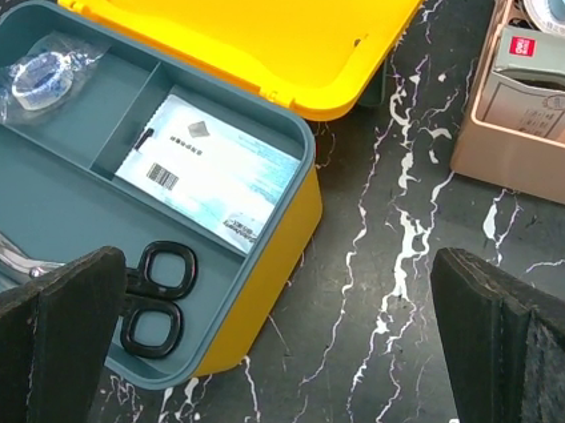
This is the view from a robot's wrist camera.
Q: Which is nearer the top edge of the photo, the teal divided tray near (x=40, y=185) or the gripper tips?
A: The teal divided tray near (x=40, y=185).
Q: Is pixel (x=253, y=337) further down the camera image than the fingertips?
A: Yep.
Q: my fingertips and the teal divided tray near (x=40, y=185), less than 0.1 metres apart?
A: Nope.
